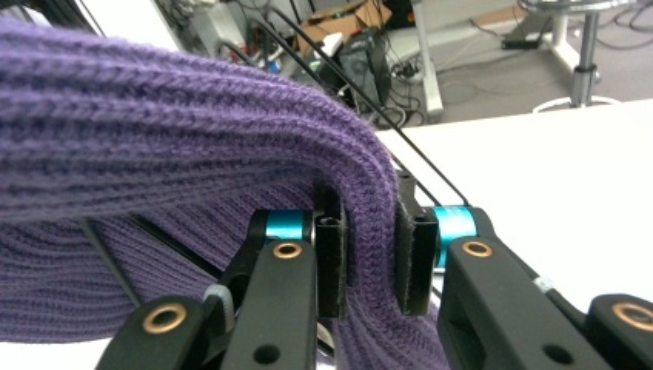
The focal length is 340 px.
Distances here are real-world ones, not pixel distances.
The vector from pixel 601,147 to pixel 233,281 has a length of 33cm.
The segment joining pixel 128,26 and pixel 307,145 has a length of 250cm.
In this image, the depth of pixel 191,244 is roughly 11cm.
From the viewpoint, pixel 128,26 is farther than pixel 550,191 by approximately 179cm.
